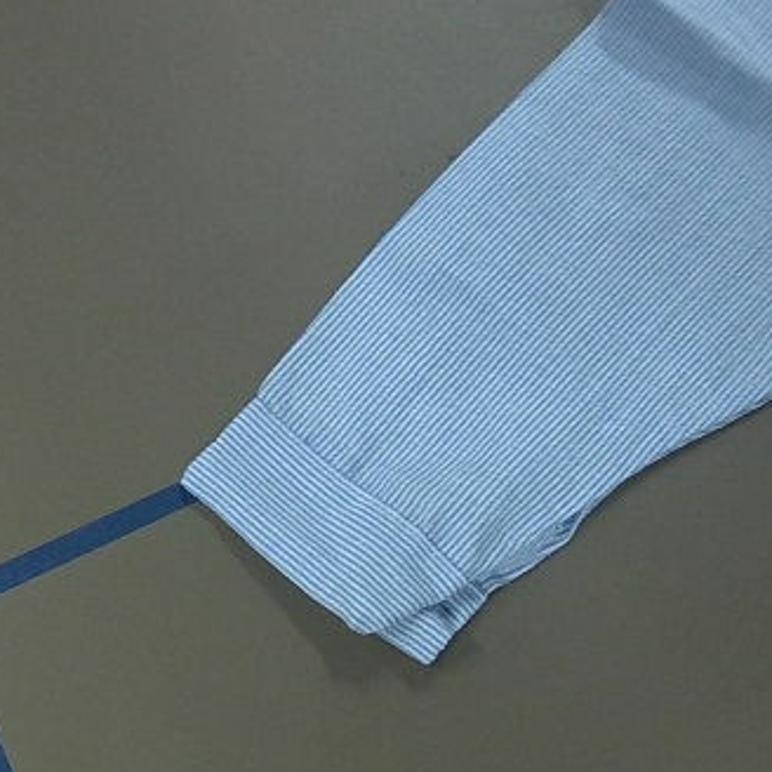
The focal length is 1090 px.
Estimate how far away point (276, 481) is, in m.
0.407
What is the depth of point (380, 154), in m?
0.443
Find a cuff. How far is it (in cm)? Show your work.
Position in the image: (337, 540)
Edges: (216, 440), (450, 634)
Apparent span = √((450 - 216)² + (634 - 440)²) = 304 px
True span ≈ 11.2 cm
Depth = focal length × true span / apparent span = 1090 × 11.2 / 304 = 40.2 cm
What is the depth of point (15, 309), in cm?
42.4
